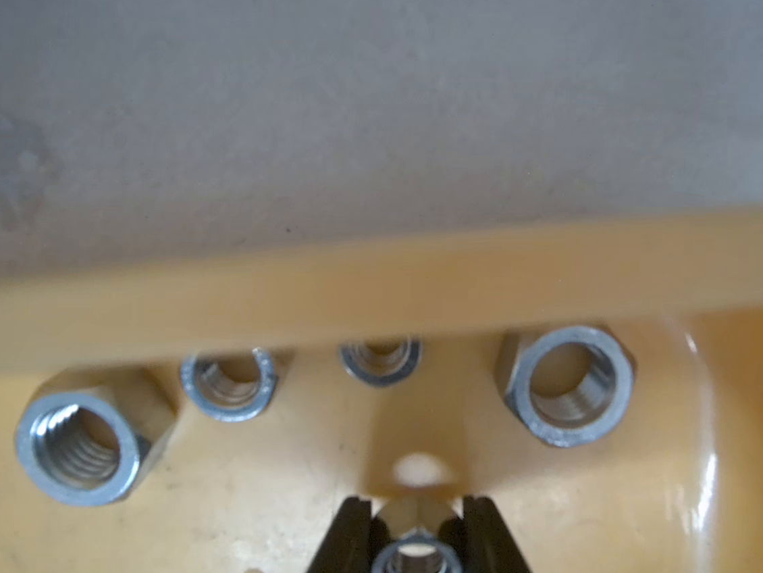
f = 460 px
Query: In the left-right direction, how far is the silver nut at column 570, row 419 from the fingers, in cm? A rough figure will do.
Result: Right by 3cm.
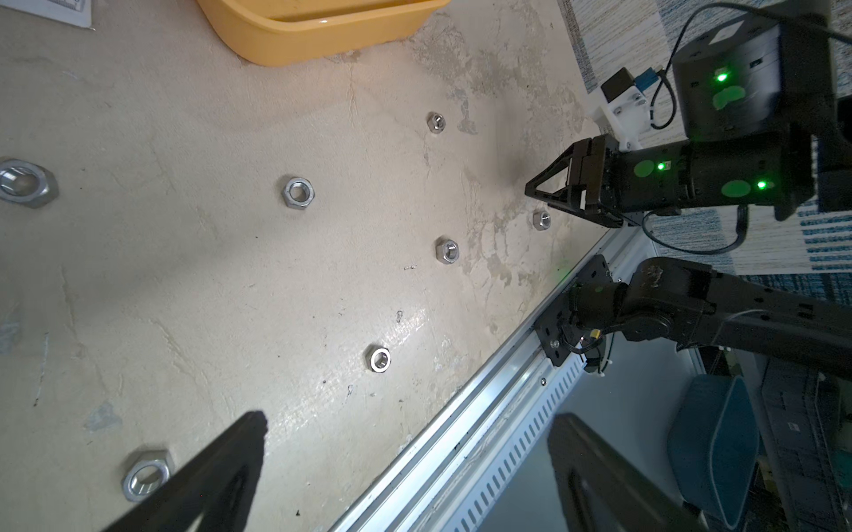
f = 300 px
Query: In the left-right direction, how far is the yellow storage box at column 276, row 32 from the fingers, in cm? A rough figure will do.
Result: Left by 9cm.
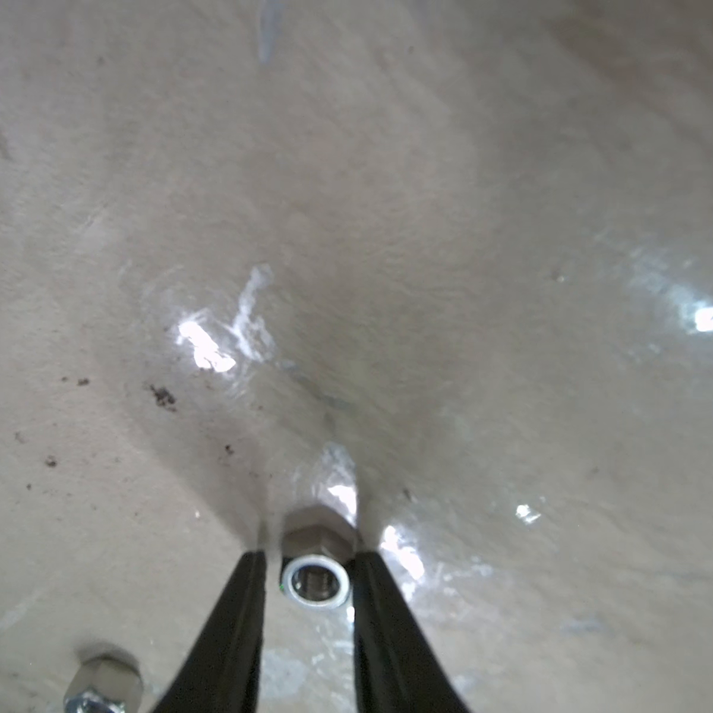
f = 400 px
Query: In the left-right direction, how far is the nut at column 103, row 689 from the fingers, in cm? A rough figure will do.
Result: Left by 6cm.
